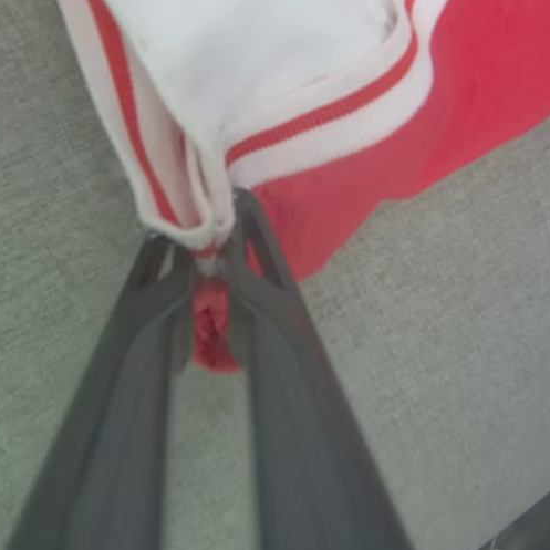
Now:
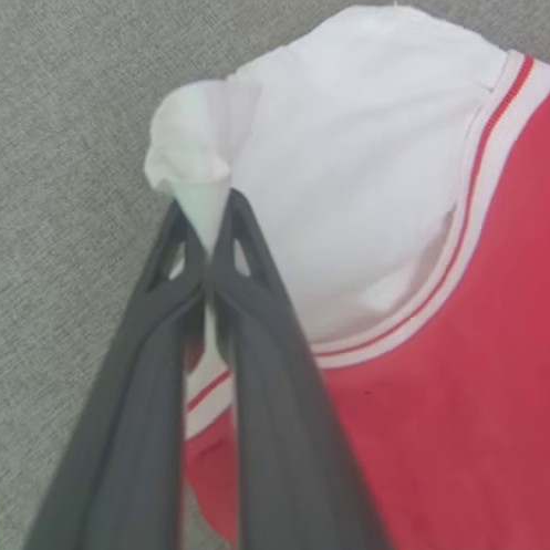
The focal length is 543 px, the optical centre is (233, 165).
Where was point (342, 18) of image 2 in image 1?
out of view
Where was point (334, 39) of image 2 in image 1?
out of view
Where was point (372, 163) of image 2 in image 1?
out of view
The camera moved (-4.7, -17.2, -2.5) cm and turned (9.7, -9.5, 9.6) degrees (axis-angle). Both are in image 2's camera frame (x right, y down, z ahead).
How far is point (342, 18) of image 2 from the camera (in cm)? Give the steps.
Same point in image 1: out of view, so can't triangulate
Depth ≈ 19.6 cm
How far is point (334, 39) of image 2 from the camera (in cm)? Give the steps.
Same point in image 1: out of view, so can't triangulate
Depth ≈ 19.2 cm
